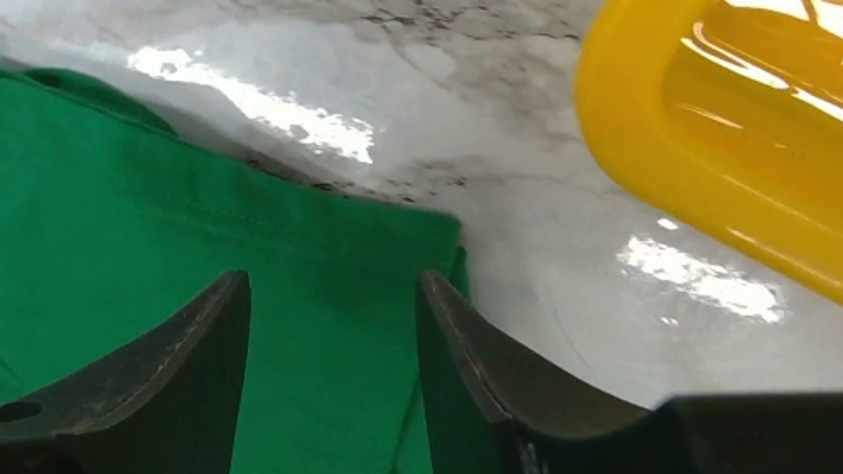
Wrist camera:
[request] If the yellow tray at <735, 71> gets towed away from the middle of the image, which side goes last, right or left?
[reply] Left.
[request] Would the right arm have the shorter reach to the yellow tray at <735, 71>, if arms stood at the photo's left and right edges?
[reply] Yes.
